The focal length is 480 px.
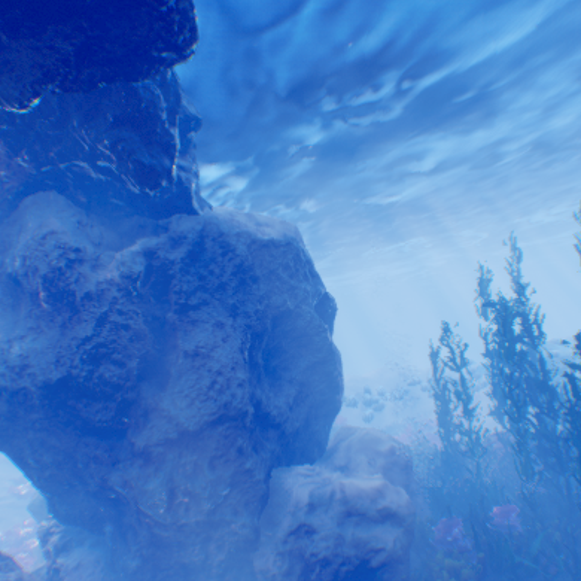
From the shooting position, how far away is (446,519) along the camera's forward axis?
11512 mm

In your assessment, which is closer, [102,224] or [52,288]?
[52,288]

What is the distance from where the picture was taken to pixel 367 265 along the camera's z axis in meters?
47.7

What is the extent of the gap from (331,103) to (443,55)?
310cm

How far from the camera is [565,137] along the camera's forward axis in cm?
1960

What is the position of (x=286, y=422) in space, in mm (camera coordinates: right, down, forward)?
(-95, 3576, 12673)

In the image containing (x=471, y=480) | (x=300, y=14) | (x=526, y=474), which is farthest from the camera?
(x=471, y=480)

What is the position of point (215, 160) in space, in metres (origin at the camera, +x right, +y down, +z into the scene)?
(-2.47, -4.27, 16.08)

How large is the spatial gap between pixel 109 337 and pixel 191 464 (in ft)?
11.0

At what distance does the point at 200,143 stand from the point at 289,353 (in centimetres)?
689

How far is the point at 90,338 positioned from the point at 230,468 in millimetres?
4208

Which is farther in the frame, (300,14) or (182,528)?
(182,528)

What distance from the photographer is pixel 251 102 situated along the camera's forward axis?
41.9 feet

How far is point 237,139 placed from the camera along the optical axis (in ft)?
48.6

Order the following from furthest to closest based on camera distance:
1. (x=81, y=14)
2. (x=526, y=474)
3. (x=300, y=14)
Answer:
(x=526, y=474) > (x=300, y=14) > (x=81, y=14)

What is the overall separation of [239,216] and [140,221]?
2.59m

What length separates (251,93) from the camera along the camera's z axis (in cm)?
1235

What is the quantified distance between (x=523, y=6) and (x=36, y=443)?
14664 millimetres

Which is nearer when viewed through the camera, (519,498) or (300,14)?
(300,14)

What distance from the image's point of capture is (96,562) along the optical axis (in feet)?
36.8

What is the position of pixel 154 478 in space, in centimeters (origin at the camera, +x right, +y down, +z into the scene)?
(-299, 417, 1036)

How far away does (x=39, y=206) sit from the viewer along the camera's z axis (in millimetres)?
10635

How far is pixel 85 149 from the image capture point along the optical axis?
943cm
